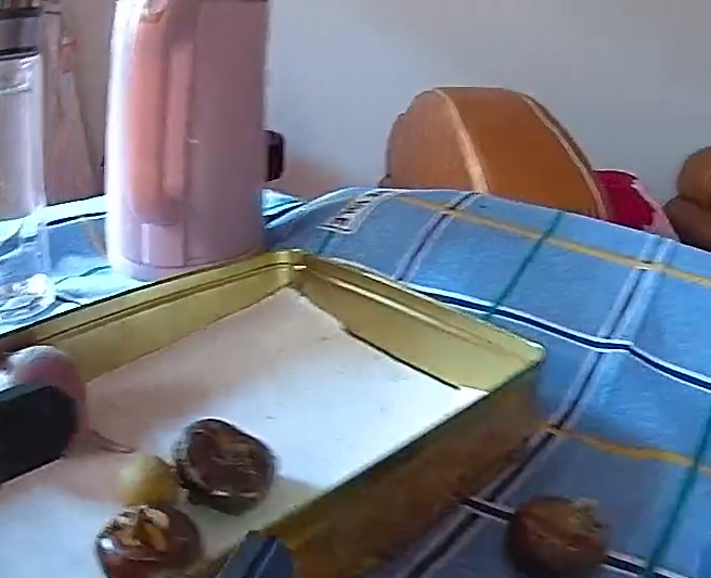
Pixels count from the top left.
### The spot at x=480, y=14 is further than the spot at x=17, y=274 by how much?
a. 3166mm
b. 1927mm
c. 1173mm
b

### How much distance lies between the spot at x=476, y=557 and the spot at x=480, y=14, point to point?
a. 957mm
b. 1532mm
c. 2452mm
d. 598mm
c

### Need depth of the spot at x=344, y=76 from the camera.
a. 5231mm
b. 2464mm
b

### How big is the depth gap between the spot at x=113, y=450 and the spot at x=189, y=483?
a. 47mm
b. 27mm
a

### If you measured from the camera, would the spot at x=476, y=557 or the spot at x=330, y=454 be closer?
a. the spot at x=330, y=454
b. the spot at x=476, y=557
b

